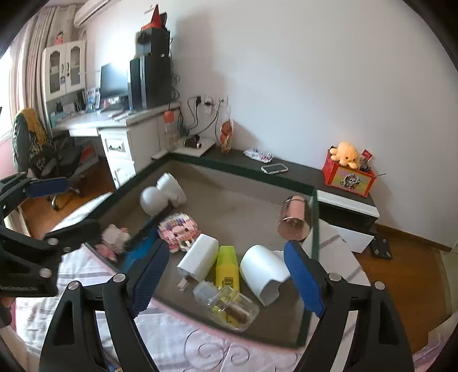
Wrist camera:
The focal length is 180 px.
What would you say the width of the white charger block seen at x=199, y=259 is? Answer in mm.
Looks like 31 millimeters.

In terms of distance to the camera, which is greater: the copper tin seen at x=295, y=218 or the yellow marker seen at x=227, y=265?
The copper tin, I'd say.

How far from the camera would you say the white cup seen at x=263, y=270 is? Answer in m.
I'd say 0.153 meters.

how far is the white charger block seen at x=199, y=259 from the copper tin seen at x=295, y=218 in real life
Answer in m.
Looks like 0.133 meters.

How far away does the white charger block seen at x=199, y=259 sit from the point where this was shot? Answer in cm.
Maybe 16.8 centimeters.

